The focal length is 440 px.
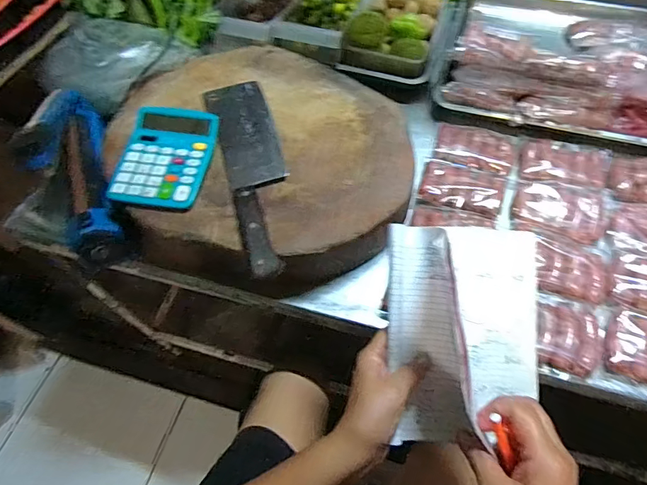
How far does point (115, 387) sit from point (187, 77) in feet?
2.882

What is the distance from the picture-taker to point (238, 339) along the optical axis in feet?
4.058

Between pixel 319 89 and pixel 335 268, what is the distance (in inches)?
11.96

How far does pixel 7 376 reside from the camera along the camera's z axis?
123.3 centimetres

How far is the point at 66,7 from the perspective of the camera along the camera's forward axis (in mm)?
746

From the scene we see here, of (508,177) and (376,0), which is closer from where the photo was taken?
(508,177)

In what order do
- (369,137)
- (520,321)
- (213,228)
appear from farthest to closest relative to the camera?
(369,137)
(213,228)
(520,321)

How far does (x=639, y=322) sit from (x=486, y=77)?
45.3cm

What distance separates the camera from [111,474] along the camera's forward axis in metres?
1.175

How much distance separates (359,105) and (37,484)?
120.0cm

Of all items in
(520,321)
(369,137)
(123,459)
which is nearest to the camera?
(520,321)

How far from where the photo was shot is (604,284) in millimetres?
579

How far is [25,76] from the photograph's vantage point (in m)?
0.735

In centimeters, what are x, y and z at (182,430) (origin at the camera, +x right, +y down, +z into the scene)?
(-34.7, 46.2, 117.9)

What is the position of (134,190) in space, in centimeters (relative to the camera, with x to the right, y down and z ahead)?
(-24.3, -7.1, 58.9)

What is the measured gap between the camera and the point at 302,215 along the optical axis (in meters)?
0.588

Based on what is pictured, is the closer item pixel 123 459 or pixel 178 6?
pixel 178 6

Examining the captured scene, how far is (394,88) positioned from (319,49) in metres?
0.157

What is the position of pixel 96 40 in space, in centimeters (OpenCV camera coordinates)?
(-36.2, -32.9, 71.0)

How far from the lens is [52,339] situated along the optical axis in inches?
48.58

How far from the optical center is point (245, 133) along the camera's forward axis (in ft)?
2.128

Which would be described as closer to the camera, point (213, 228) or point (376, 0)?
point (213, 228)

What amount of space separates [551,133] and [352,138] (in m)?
0.357
